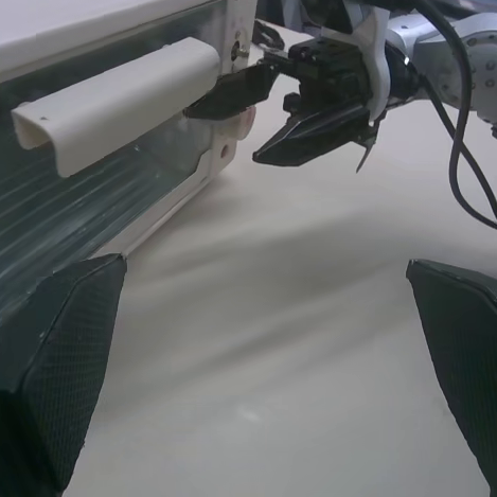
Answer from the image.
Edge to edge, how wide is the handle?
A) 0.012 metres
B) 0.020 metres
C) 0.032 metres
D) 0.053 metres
C
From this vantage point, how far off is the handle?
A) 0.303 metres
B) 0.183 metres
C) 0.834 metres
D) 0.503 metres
B
